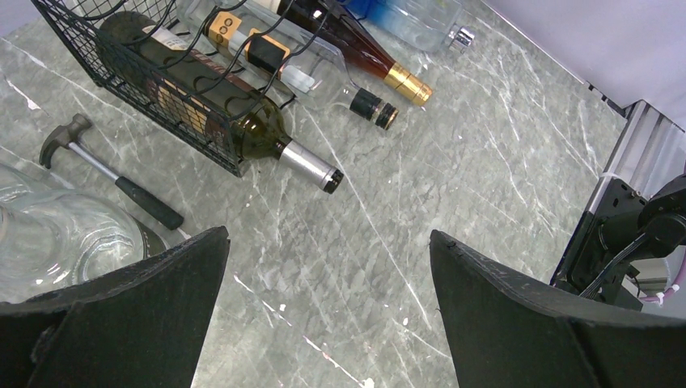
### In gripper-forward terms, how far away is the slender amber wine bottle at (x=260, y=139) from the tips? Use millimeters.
195 millimeters or so.

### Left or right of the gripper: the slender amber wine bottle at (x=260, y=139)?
That's left.

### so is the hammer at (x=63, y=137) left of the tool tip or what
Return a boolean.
True

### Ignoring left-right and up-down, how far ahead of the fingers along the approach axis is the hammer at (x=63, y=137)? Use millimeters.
197 millimeters in the pointing direction.

